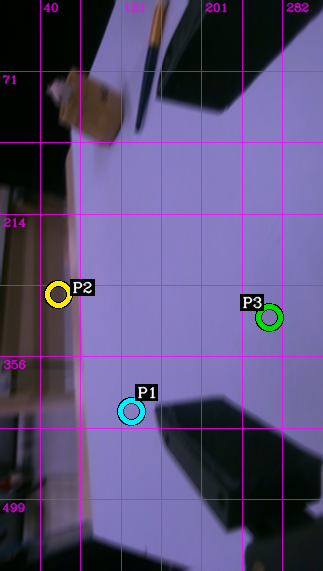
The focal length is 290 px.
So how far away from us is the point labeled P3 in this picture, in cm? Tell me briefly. 18.8 cm.
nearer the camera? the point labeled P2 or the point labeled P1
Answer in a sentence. The point labeled P1 is closer.
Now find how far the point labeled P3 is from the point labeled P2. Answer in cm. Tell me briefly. Best guess: 174.1 cm.
